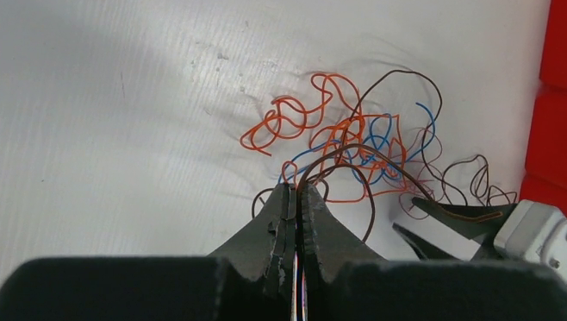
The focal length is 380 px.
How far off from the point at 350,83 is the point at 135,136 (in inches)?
6.63

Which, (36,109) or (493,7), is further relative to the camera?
(493,7)

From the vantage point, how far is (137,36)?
230 mm

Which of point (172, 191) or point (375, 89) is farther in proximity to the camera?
point (375, 89)

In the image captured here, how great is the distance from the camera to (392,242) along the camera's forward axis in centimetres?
40.6

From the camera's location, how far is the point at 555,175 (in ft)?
1.387

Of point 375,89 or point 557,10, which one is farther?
point 557,10

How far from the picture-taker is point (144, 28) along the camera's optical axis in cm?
23.0

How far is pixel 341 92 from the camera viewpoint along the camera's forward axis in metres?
0.305

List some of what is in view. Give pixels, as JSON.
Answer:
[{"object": "dark brown strand", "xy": [370, 225]}]

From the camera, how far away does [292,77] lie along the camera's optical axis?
28.2 centimetres

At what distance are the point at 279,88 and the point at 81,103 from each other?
13.1 centimetres

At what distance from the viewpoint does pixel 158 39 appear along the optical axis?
0.235 m

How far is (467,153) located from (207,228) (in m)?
0.289

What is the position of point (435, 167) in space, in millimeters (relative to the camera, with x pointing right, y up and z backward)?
(162, -8, -390)

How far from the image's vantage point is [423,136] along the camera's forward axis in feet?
1.196

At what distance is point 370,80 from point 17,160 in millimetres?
256

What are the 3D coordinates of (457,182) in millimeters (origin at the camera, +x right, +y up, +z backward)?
(199, -25, -416)
